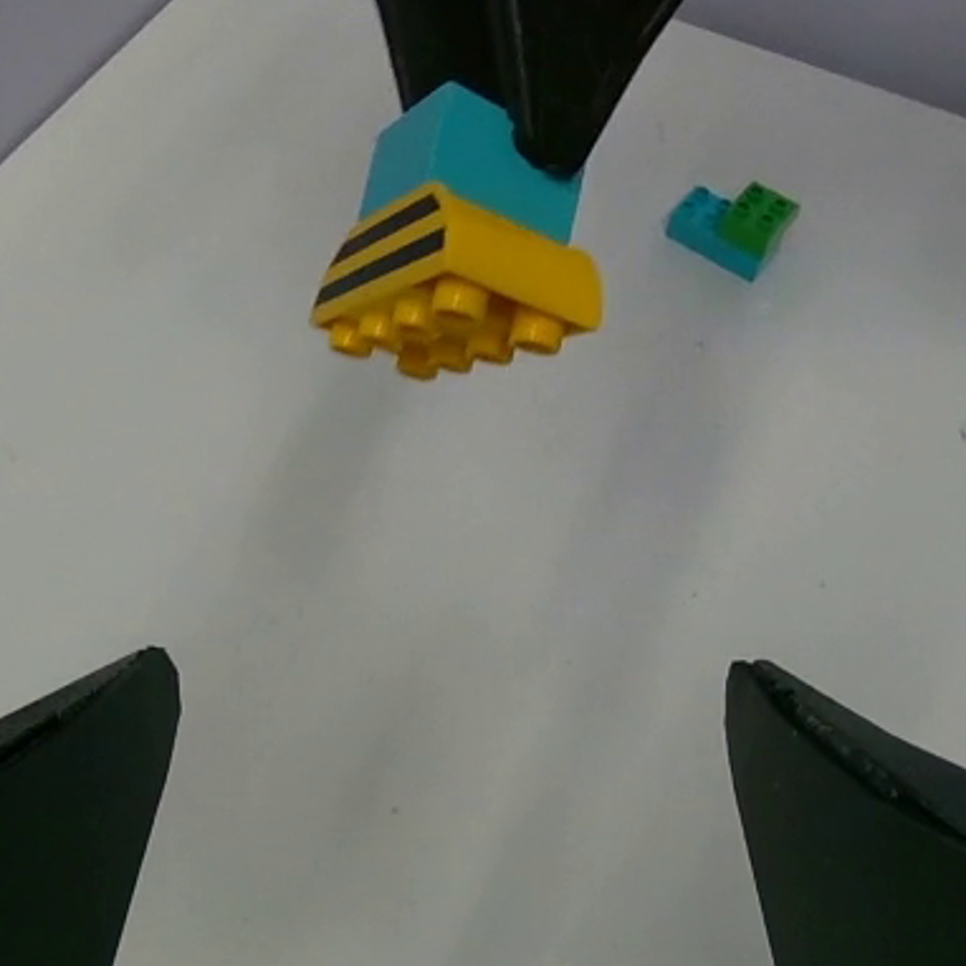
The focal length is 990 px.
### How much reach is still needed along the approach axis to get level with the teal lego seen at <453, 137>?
3.5 inches.

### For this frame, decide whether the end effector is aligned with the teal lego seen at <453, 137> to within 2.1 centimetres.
No.

